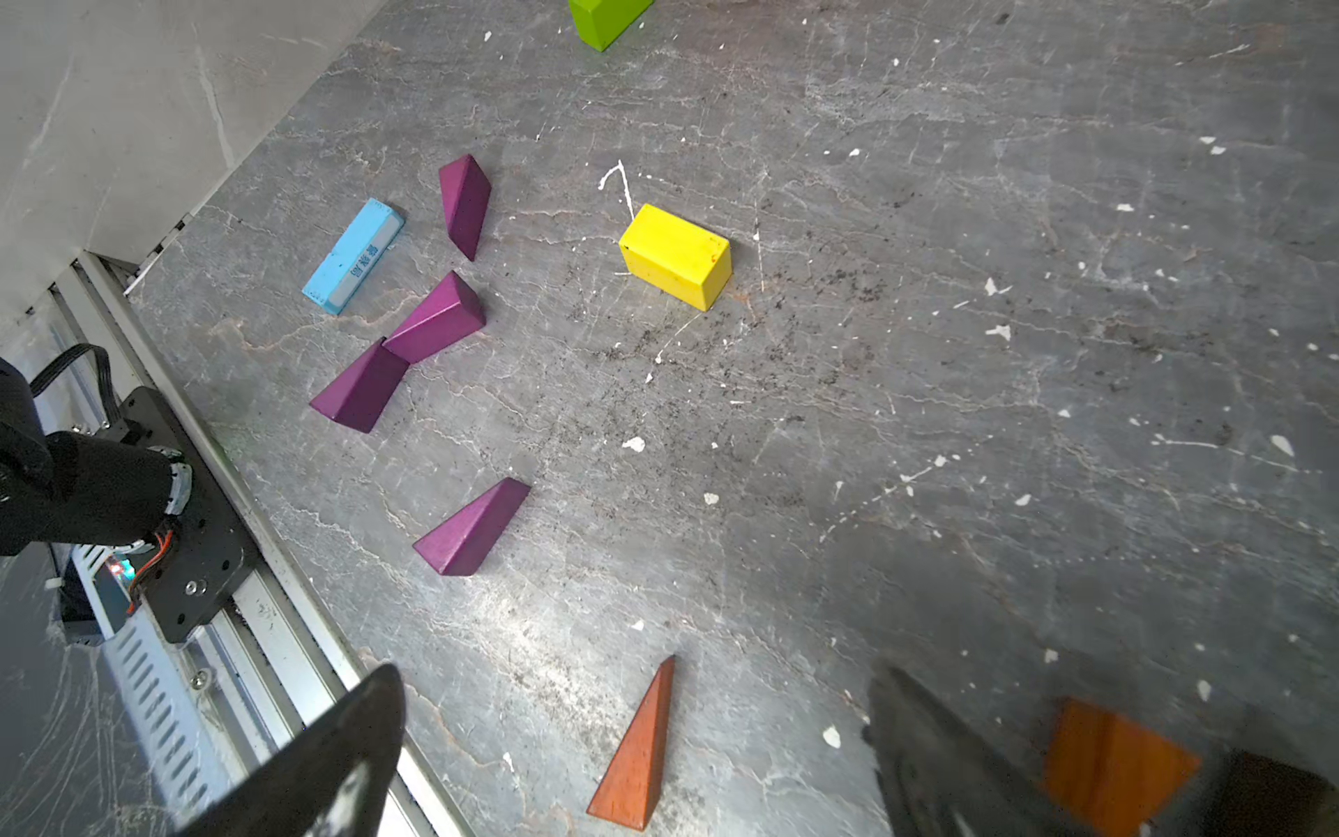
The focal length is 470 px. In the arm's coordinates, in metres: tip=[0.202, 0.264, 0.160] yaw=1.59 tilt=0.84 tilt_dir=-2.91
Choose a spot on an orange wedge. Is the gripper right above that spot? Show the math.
Orange wedge: at (637, 754)
Going straight down, the gripper lands at: (715, 637)
Error right in the image ≈ -0.033 m
Error up in the image ≈ -0.041 m
Image right, in the arm's axes = (cos(yaw), sin(yaw)) = (cos(1.59), sin(1.59)) = (-0.019, 1.000)
Image up, in the arm's axes = (-sin(yaw), cos(yaw)) = (-1.000, -0.019)
Move = error right * image right + error up * image up = -0.033 * (-0.019, 1.000) + (-0.041) * (-1.000, -0.019) = (0.042, -0.032) m
Goal = tip + move = (0.202, 0.264) + (0.042, -0.032) = (0.244, 0.232) m
Length of the move = sqrt(0.042^2 + (-0.032)^2) = 0.053 m
Lined up (within 0.02 m)? 0.053 >= 0.02, so no
